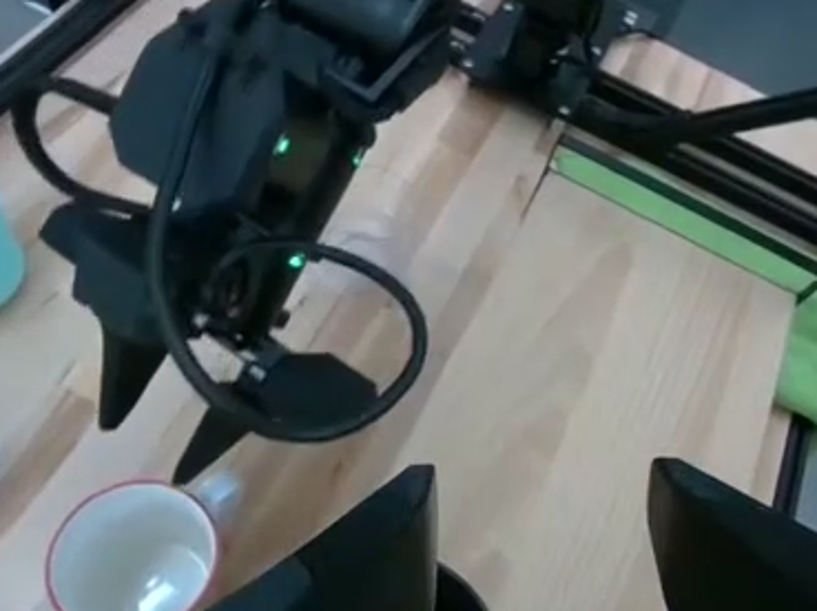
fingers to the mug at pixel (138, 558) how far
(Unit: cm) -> Around 33.9 centimetres to the mug at pixel (138, 558).
